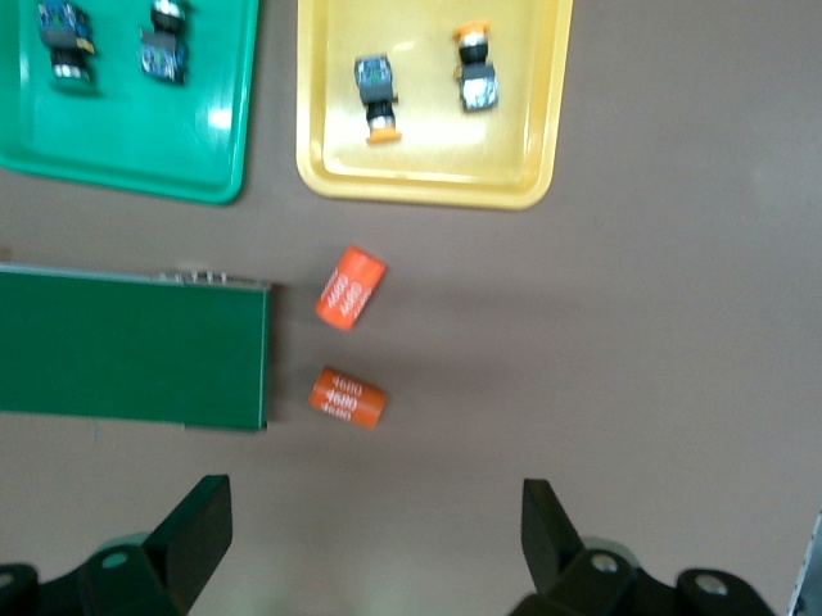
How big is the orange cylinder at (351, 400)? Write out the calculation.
Actual size ≈ 7.9 cm
Opposite edges: (315, 385), (380, 412)
Size in pixels = √((380 − 315)² + (412 − 385)²) = 70 px
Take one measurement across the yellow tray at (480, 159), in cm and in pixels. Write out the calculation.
Actual size ≈ 26.4 cm
Opposite edges: (298, 100), (559, 104)
Size in pixels = √((559 − 298)² + (104 − 100)²) = 261 px
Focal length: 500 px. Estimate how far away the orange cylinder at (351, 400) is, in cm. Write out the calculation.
Distance from the camera = focal length × actual size / size in pixels = 500 × 7.9 / 70 = 56.4 cm
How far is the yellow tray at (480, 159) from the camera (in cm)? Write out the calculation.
Distance from the camera = focal length × actual size / size in pixels = 500 × 26.4 / 261 = 50.6 cm
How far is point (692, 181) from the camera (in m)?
0.551
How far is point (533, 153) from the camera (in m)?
0.526
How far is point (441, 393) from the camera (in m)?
0.595
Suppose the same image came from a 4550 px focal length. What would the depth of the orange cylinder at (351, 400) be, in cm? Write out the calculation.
Distance from the camera = focal length × actual size / size in pixels = 4550 × 7.9 / 70 = 513.5 cm
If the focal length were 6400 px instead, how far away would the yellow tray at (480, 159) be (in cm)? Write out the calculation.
Distance from the camera = focal length × actual size / size in pixels = 6400 × 26.4 / 261 = 647.4 cm
